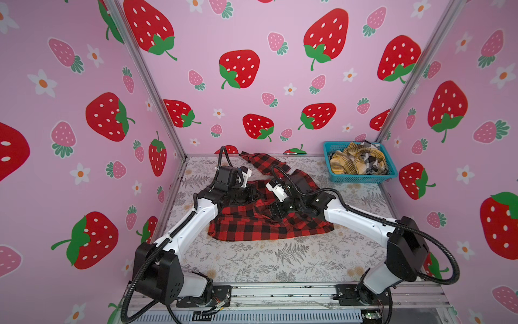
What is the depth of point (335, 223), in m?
0.57
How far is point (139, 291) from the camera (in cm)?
44.3
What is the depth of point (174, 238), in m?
0.46
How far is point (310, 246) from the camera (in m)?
0.88
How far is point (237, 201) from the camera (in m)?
0.70
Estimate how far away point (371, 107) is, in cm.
102.4
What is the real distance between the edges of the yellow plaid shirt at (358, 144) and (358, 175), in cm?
21.5
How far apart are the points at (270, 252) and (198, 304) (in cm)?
33.1
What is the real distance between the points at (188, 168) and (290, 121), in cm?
65.9
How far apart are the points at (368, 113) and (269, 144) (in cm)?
57.1
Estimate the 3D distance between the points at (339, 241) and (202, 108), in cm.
93.9
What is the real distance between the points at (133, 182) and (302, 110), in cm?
86.4
